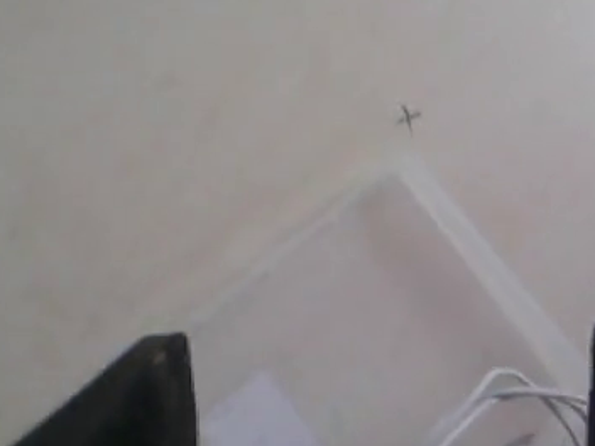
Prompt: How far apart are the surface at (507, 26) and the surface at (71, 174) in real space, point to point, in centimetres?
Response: 15.6

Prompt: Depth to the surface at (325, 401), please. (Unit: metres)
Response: 0.244

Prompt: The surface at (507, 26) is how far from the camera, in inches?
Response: 11.4

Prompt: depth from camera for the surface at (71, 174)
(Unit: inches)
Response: 9.8

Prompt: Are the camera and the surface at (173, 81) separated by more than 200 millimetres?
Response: Yes

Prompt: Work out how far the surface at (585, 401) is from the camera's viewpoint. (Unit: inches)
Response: 10.2

